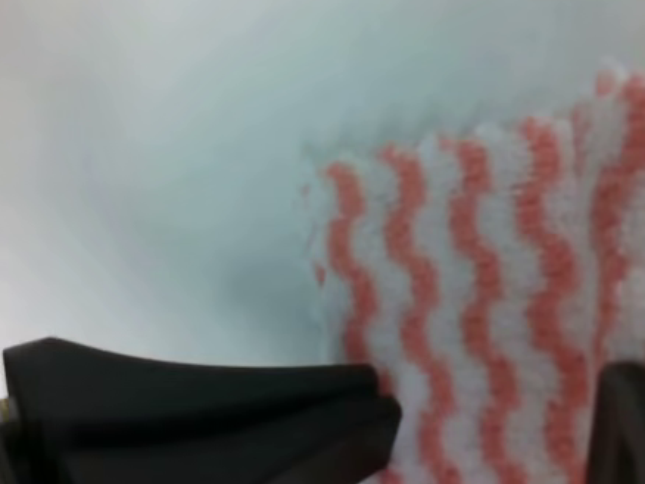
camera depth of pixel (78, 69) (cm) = 24.8
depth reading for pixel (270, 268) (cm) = 21.6
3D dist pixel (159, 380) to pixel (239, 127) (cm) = 8.5
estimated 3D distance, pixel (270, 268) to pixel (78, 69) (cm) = 8.3
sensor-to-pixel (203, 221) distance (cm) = 22.5
